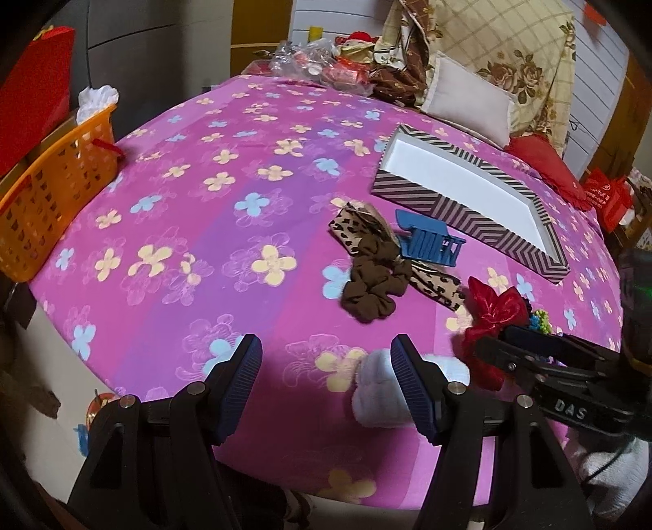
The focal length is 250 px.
Prompt: distance camera the white fluffy scrunchie seen at column 379, row 396
(Unit: m) Roughly is fine.
Response: 0.13 m

Prompt: distance camera the chevron-striped box seen at column 469, row 192
(Unit: m) Roughly is fine.
Response: 0.36 m

Prompt: distance camera the red bow seen at column 495, row 314
(Unit: m) Roughly is fine.
Response: 0.19 m

Prompt: distance camera the brown scrunchie seen at column 373, row 285
(Unit: m) Roughly is fine.
Response: 0.19 m

Prompt: distance camera the leopard ribbon seen at column 355, row 230
(Unit: m) Roughly is fine.
Response: 0.24 m

Prompt: distance camera the point at column 131, row 314
(Unit: m) Roughly is fine.
Response: 0.17 m

Prompt: Please compute the straight-line distance between the point at column 307, row 299 and the chevron-striped box seen at column 469, row 192. (Unit: m) Roughly is fine.
Response: 0.34 m

Prompt: Tell me the distance from the camera to the point at column 468, row 183. (Unit: m) Roughly is fine.
Response: 0.37 m

